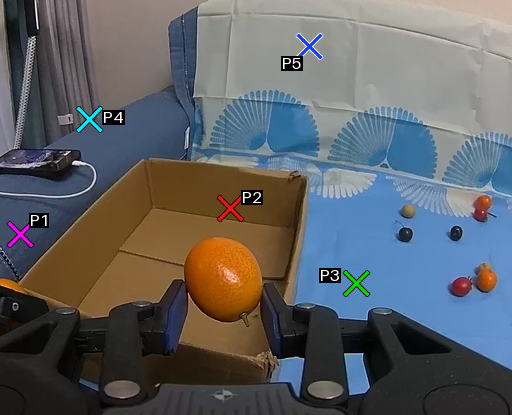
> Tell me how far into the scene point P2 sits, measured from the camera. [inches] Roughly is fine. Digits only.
23
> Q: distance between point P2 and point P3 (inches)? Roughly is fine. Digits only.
10
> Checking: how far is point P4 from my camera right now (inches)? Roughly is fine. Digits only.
44
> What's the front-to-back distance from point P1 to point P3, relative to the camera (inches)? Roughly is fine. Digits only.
5
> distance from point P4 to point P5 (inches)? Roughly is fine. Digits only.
32
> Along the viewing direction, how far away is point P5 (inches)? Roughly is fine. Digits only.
30
